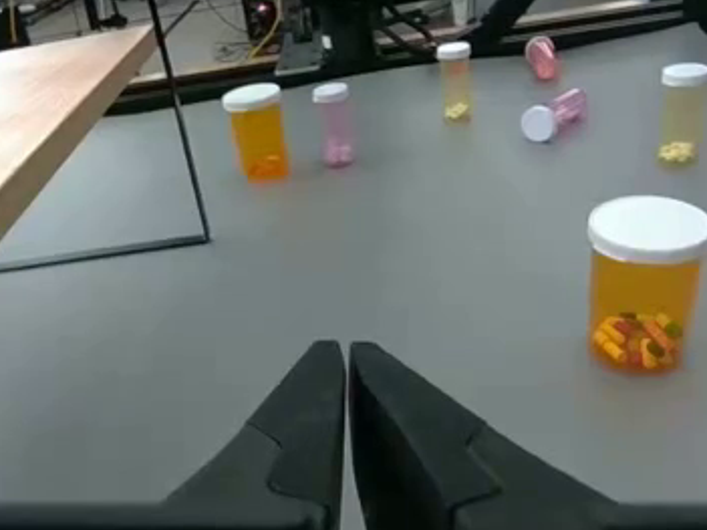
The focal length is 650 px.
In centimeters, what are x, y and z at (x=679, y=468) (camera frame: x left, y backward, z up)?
(-15.6, -33.2, -9.8)

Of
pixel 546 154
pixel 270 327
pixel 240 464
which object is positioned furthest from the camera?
pixel 546 154

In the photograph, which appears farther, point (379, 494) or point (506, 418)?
point (506, 418)

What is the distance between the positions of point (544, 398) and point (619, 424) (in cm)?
3.9

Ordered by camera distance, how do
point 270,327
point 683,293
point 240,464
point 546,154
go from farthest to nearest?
point 546,154
point 270,327
point 683,293
point 240,464

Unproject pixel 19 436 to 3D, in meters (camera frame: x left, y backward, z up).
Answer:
(0.212, -0.394, -0.109)

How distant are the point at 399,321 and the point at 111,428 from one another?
199 mm

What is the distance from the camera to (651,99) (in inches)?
26.44

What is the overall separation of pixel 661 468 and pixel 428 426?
30.4 cm

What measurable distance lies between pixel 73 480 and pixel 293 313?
180 millimetres

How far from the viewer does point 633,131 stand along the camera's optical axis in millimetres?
622

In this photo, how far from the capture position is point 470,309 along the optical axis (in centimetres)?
44.9

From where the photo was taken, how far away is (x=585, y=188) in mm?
559

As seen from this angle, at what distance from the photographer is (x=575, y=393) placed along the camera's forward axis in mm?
377

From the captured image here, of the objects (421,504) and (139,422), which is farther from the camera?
(139,422)

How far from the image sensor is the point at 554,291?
455 mm

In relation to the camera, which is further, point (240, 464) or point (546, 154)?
point (546, 154)

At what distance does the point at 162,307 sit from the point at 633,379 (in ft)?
1.056

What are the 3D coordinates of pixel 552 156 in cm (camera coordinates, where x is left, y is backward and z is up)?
(-17.6, -60.4, 9.8)

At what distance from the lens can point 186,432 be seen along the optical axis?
15.08 inches

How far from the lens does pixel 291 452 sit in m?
0.067

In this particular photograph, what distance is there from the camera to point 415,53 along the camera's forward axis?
874 millimetres

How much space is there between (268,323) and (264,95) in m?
0.234
